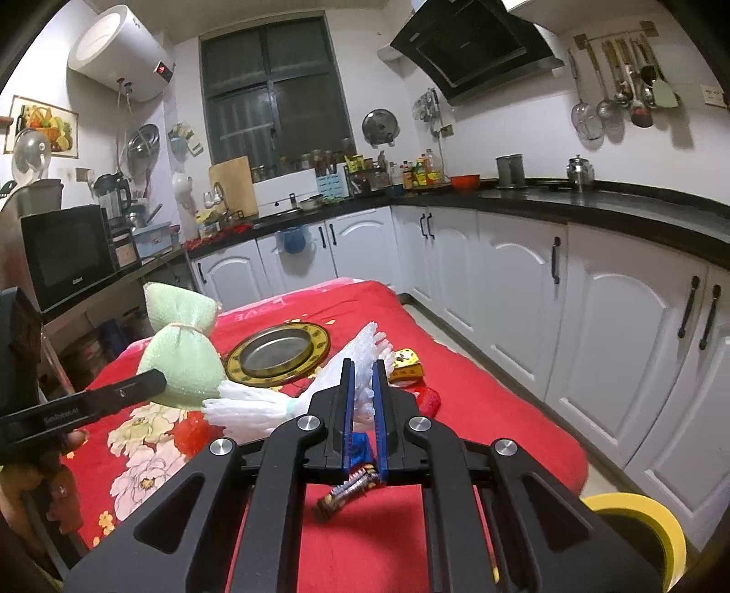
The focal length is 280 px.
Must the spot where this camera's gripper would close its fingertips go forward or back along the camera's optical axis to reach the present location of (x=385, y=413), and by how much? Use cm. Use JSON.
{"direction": "back", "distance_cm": 4.4}

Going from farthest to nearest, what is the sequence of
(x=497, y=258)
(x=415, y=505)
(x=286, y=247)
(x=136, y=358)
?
(x=286, y=247), (x=497, y=258), (x=136, y=358), (x=415, y=505)

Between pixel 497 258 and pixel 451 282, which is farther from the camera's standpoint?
pixel 451 282

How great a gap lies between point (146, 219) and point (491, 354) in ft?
6.06

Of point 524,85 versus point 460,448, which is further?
point 524,85

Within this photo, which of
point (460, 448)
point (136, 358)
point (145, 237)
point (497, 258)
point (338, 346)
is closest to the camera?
point (460, 448)

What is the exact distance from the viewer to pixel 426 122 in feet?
5.99

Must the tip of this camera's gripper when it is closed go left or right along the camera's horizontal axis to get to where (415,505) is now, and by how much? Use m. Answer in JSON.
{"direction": "right", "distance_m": 0.045}

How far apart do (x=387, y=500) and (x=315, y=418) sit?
0.648 ft

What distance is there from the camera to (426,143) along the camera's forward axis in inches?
75.56

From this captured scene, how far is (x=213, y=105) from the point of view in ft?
5.58

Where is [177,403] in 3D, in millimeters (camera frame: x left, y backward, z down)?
(149, -177, 83)

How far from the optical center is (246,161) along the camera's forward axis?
180.5cm

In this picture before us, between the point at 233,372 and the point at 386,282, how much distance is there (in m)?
1.44

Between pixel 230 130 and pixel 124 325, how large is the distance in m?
1.80

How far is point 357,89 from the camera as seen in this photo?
1831 millimetres

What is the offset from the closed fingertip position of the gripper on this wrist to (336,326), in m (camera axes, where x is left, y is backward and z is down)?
(0.052, -0.401, 0.015)

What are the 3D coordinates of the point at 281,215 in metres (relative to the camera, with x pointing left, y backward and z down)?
(0.584, -1.892, -0.606)

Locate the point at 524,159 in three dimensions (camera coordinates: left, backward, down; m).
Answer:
(-0.814, -1.110, -0.705)

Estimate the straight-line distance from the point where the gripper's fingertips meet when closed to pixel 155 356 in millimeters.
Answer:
168

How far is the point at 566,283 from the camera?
1.934ft

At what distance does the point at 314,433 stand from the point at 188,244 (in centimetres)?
172.8

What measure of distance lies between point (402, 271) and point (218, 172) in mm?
1535

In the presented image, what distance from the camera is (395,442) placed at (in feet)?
0.24

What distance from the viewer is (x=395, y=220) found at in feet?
5.45

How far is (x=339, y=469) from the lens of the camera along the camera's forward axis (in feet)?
0.21

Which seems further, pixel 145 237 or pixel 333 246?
pixel 333 246
